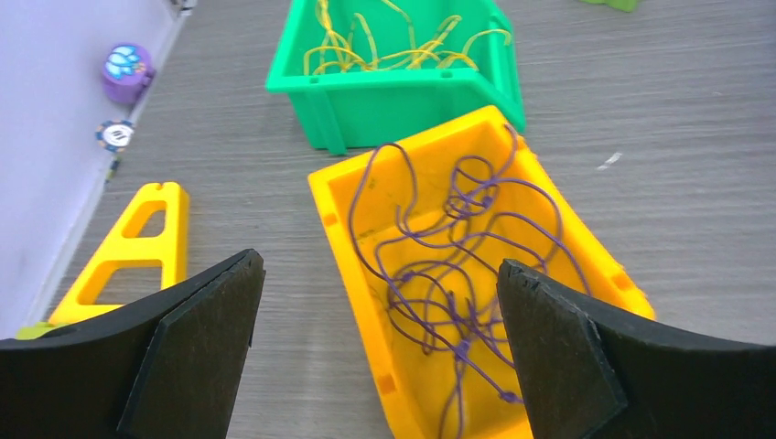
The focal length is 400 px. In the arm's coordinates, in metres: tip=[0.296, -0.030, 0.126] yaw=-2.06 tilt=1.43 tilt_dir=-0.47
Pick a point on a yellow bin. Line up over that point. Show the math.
Yellow bin: at (426, 374)
Spot straight below the gripper: (407, 346)
Offset right in the image: about 0.011 m
Offset up in the image: about -0.017 m
Image right, in the arm's axes = (cos(yaw), sin(yaw)) = (cos(-2.06), sin(-2.06)) = (-0.470, -0.883)
Image up, in the arm's axes = (-sin(yaw), cos(yaw)) = (0.883, -0.470)
Move = offset right * image right + offset up * image up = 0.011 * (-0.470, -0.883) + (-0.017) * (0.883, -0.470) = (-0.020, -0.002) m
New position = tip + move = (0.296, -0.030) + (-0.020, -0.002) = (0.276, -0.032) m
Length of the move = sqrt((-0.020)^2 + (-0.002)^2) = 0.02010 m
Lined up to begin with (within 0.02 m)? 0.02010 >= 0.02, so no
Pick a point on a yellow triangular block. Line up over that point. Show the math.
Yellow triangular block: at (124, 251)
Spot straight below the gripper: (407, 346)
Offset right in the image: about -0.211 m
Offset up in the image: about 0.075 m
Image right, in the arm's axes = (cos(yaw), sin(yaw)) = (cos(-2.06), sin(-2.06)) = (-0.470, -0.883)
Image up, in the arm's axes = (-sin(yaw), cos(yaw)) = (0.883, -0.470)
Move = offset right * image right + offset up * image up = -0.211 * (-0.470, -0.883) + 0.075 * (0.883, -0.470) = (0.165, 0.151) m
New position = tip + move = (0.296, -0.030) + (0.165, 0.151) = (0.461, 0.121) m
Length of the move = sqrt(0.165^2 + 0.151^2) = 0.224 m
Lined up to begin with (within 0.02 m)? 0.224 >= 0.02, so no
